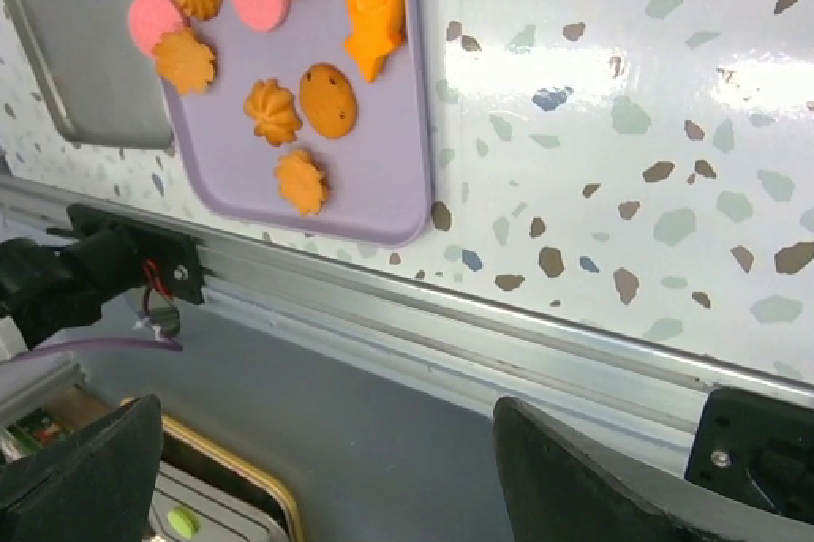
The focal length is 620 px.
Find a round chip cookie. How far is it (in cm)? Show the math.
Location: (327, 100)
Endpoints: (315, 64), (339, 136)
Size in pixels = √((339 - 315)² + (136 - 64)²) = 76 px
Real size ≈ 4.3 cm
Distance = focal length × real size / size in pixels = 620 × 4.3 / 76 = 35.1 cm
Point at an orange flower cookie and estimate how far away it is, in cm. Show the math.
Location: (304, 190)
Endpoints: (282, 156), (320, 209)
Size in pixels = √((320 - 282)² + (209 - 156)²) = 65 px
Real size ≈ 4.3 cm
Distance = focal length × real size / size in pixels = 620 × 4.3 / 65 = 41.0 cm
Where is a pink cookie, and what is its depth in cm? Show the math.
Location: (155, 16)
Endpoints: (134, 2), (163, 32)
Size in pixels = √((163 - 134)² + (32 - 2)²) = 42 px
Real size ≈ 2.9 cm
Distance = focal length × real size / size in pixels = 620 × 2.9 / 42 = 42.8 cm
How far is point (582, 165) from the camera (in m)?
0.31
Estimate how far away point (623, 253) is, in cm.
31.6
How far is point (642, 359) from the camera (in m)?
0.34
